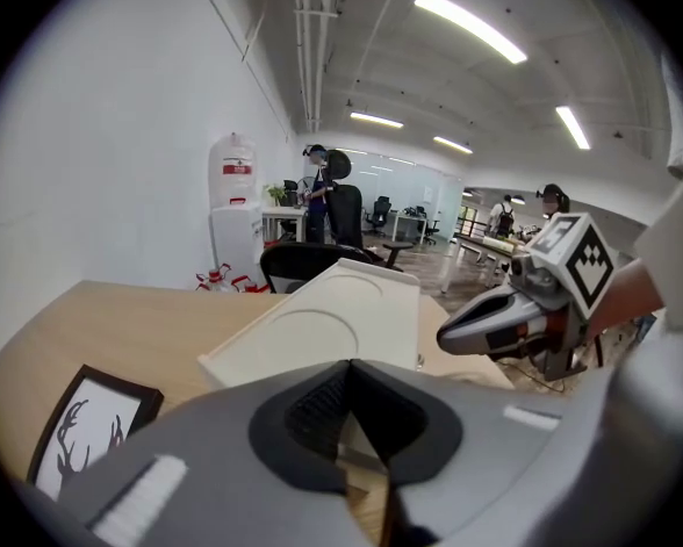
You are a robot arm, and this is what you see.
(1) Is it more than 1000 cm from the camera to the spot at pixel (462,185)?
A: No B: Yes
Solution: A
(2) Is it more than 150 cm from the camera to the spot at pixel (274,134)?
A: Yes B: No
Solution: A
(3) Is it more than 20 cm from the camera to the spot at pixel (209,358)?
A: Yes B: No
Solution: B
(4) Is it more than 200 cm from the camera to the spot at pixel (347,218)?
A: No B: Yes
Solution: A
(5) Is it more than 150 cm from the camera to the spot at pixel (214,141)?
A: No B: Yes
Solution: A
